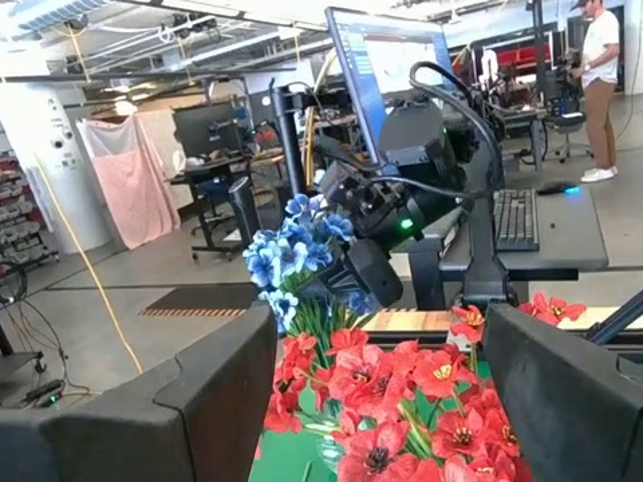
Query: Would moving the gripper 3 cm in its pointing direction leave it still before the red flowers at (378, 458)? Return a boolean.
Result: True
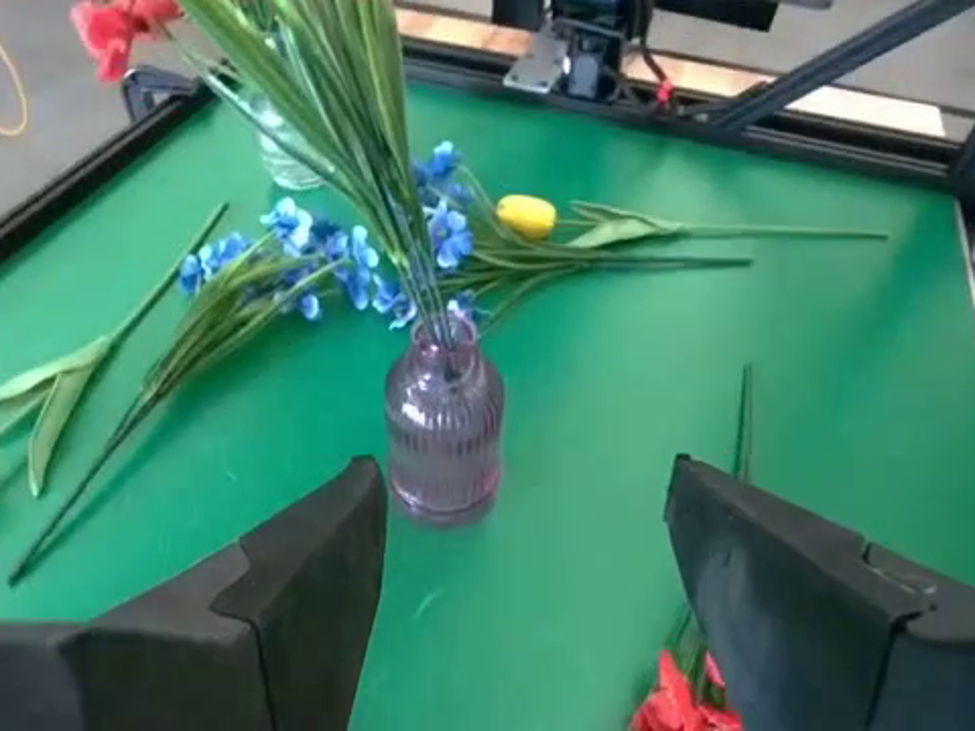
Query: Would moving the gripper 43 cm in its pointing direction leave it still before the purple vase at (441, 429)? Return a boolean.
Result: False
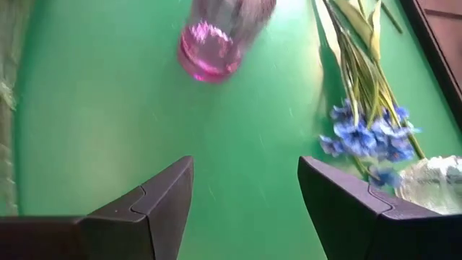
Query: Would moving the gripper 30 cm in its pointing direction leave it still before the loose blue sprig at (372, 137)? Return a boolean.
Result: False
